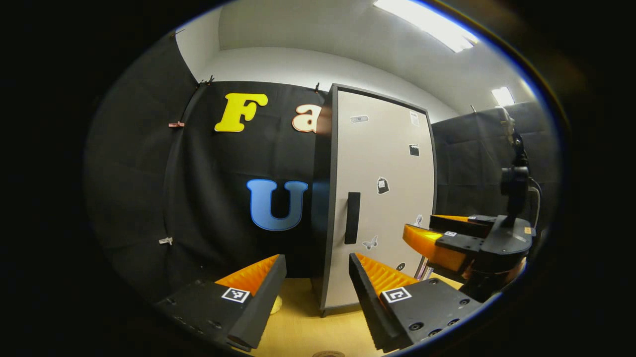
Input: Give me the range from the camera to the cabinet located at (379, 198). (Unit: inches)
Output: 15.9
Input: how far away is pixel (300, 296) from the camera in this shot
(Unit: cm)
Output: 57.8
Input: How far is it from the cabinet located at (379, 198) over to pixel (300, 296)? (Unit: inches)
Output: 25.8
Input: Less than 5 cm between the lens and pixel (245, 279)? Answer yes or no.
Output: no
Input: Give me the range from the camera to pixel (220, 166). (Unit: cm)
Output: 71.2
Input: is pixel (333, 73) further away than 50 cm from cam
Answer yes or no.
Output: yes
